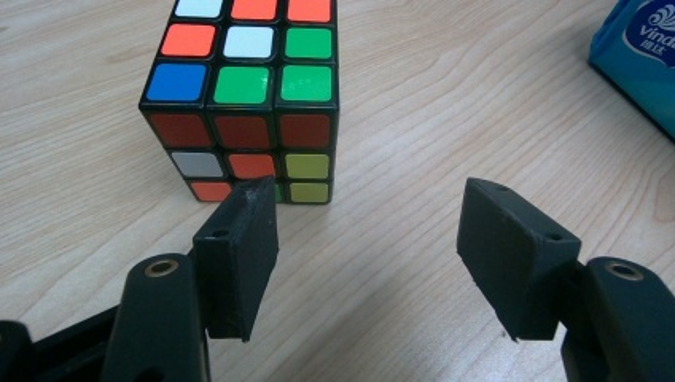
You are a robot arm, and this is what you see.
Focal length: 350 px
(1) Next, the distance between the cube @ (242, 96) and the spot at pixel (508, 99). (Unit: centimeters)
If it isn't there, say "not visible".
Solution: 14.7 cm
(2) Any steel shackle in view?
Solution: no
